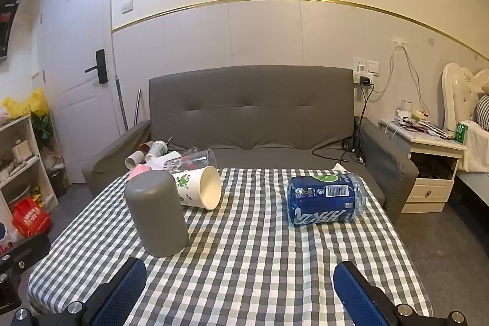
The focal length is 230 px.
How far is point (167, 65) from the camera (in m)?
1.151
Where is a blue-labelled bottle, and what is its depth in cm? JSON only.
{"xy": [327, 198], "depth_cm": 29.4}
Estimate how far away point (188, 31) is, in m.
1.026
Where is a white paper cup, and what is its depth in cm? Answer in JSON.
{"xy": [197, 186], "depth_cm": 33.8}
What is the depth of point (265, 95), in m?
1.086
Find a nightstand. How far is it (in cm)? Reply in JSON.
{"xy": [426, 152], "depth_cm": 83.7}
